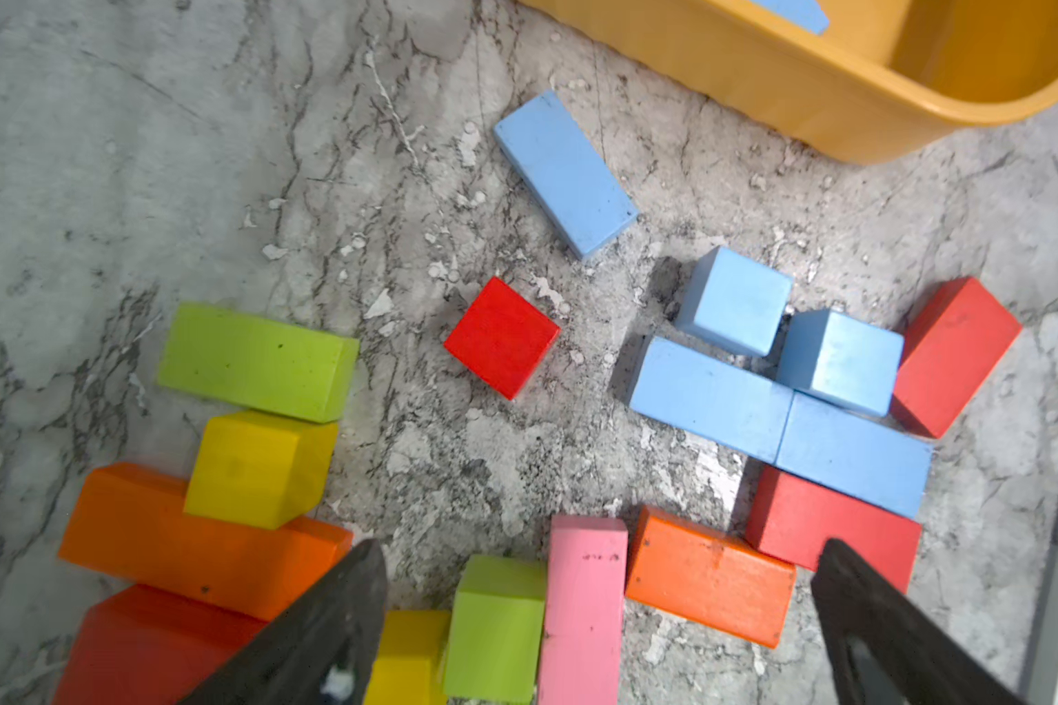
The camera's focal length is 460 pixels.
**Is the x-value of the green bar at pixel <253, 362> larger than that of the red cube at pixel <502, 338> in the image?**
no

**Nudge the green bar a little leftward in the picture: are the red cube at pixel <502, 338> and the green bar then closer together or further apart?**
further apart

